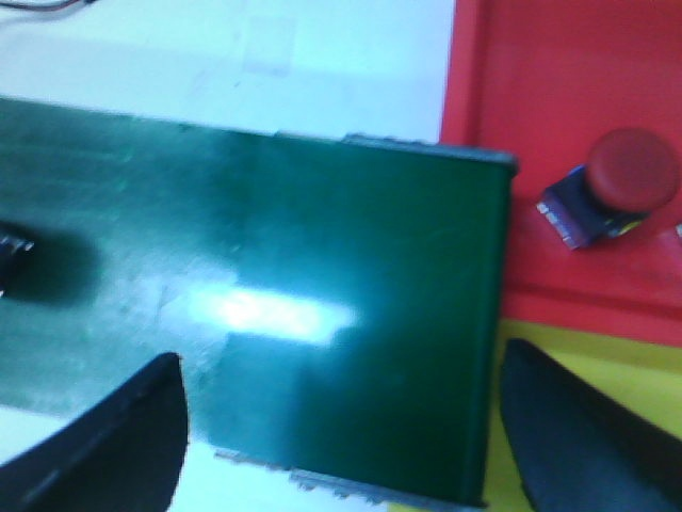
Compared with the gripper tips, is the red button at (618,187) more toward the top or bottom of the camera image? top
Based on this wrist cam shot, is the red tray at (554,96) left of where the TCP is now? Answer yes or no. no
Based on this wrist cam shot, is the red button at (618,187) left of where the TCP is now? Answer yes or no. no
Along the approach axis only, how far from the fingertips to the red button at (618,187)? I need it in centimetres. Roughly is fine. ~11 centimetres
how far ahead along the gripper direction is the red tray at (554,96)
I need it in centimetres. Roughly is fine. ~22 centimetres
